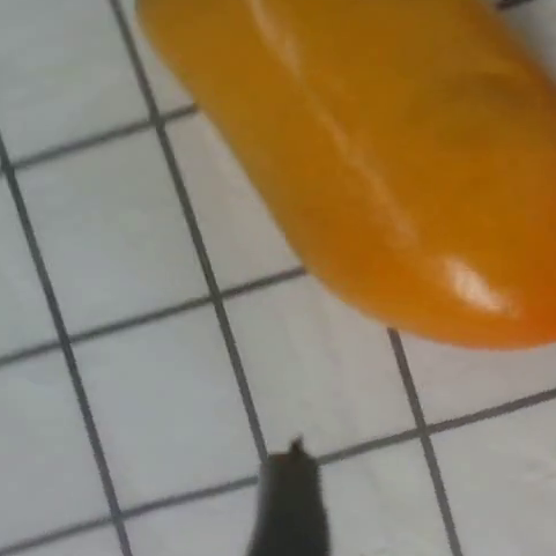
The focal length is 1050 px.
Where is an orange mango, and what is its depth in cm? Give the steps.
Pixel: (385, 127)
Endpoints: (273, 214), (520, 44)
Size in the image = sqrt((520 - 273)**2 + (214 - 44)**2) = 300 px
Physical size ~ 6.5 cm
Depth = focal length * physical size / size in the image = 1050 * 6.5 / 300 = 22.8 cm
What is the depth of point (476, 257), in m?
0.22
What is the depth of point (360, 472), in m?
0.27
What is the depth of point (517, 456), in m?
0.27
